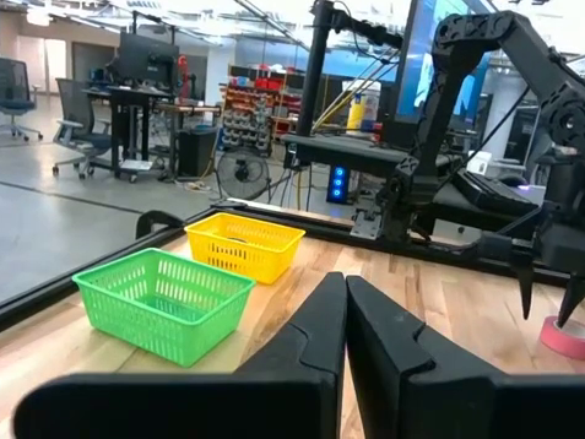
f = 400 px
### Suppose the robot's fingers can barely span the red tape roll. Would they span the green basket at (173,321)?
no

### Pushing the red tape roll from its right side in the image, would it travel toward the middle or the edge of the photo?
the middle

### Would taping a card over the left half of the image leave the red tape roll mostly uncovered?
yes

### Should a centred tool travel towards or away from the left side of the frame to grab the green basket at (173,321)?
towards

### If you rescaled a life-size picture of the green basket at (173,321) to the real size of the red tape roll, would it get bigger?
no

